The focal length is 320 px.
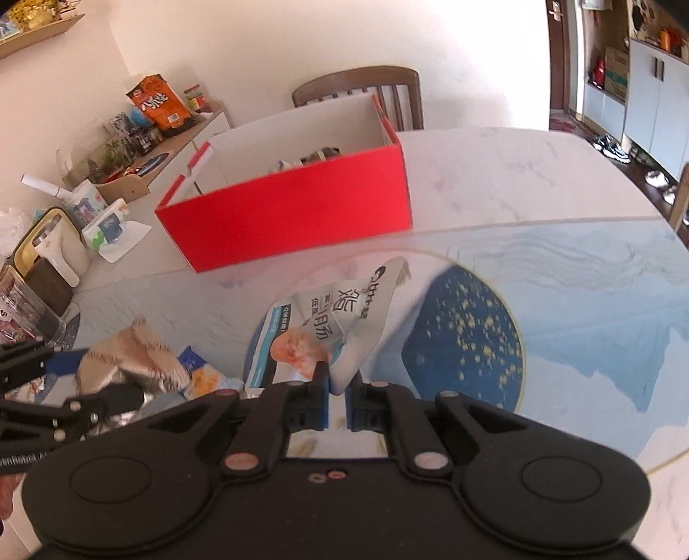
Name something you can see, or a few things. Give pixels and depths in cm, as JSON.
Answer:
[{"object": "white snack pouch", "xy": [327, 332], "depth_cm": 14.5}, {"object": "tabletop", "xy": [538, 194], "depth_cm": 34.5}]

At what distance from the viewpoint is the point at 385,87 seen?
3.138 feet

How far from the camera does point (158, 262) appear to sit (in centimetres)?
44.3

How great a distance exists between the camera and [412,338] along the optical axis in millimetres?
264

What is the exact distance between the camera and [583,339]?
0.706 feet

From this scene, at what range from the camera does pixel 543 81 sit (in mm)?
839

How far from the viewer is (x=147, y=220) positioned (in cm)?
56.3

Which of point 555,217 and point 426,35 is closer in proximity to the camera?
point 555,217

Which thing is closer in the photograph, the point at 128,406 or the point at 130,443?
the point at 130,443

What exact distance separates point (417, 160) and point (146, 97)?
3.191ft

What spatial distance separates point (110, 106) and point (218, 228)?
106.7 cm

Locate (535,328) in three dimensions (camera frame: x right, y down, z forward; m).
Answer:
(0.170, 0.030, 0.237)

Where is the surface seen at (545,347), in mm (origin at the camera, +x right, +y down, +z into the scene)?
(173, 44, 224)

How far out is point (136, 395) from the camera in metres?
0.16

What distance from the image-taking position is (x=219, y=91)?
3.288 feet

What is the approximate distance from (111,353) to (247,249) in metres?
0.22

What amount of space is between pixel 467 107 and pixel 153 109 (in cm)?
115.2

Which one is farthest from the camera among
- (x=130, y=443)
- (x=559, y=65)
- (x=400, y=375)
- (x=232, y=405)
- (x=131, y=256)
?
(x=559, y=65)
